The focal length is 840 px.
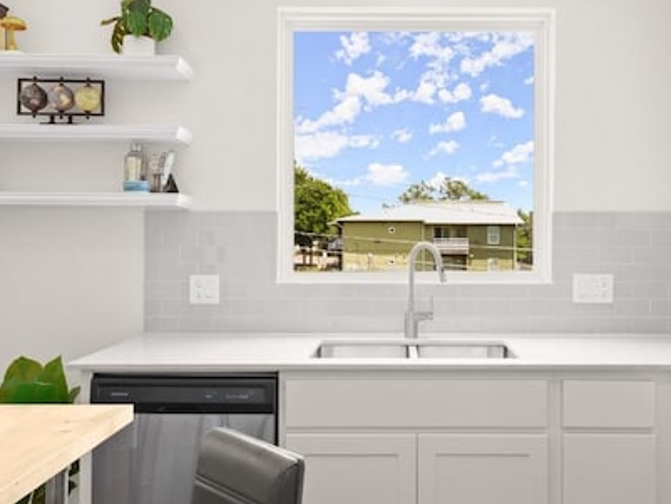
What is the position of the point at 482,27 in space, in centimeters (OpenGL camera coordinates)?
(59, 90, -332)

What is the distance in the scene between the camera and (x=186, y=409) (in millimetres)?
2653

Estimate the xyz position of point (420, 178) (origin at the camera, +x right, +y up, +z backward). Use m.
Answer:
(0.35, 0.30, -3.40)

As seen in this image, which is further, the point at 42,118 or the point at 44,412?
the point at 42,118

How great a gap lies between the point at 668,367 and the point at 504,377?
1.67ft

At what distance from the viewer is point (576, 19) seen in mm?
3214

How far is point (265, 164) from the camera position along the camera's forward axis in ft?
10.8

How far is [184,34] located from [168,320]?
1.12 metres

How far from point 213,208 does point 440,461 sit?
1352 millimetres

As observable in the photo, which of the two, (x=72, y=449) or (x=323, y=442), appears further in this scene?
(x=323, y=442)

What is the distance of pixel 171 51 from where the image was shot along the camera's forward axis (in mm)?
3306

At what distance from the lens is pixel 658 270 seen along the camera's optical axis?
3203mm

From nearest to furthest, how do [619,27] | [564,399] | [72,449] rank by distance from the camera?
[72,449] → [564,399] → [619,27]

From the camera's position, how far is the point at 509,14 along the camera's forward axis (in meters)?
3.26

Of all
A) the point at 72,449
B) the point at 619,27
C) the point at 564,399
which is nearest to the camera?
the point at 72,449

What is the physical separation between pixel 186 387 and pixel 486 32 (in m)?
1.82

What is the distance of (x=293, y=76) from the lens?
340 centimetres

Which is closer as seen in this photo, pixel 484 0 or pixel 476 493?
pixel 476 493

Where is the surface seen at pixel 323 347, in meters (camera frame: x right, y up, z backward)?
(-0.04, -0.36, -3.15)

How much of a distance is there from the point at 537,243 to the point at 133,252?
1600 mm

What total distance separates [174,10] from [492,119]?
4.34ft

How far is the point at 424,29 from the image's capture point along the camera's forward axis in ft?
11.0

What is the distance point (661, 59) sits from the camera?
3.18m
